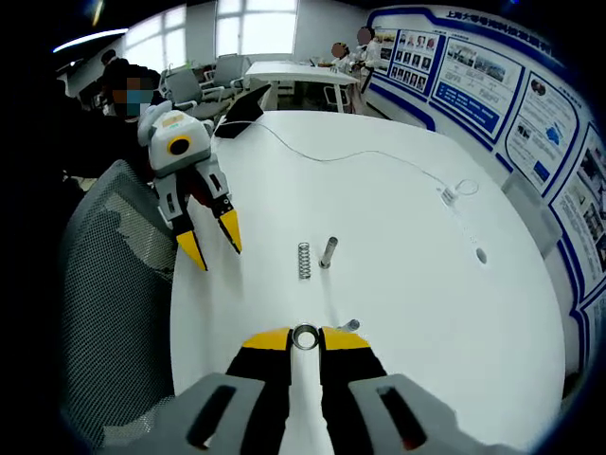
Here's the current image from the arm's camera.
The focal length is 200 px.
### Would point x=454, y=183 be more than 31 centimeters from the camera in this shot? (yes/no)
yes

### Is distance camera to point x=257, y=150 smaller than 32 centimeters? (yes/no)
no

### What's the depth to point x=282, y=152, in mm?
It's roughly 451 millimeters from the lens.

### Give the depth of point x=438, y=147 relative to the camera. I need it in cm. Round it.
About 65 centimeters.

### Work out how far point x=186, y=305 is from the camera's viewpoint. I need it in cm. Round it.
Looks like 22 centimeters.

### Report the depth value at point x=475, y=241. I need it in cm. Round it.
About 35 centimeters.

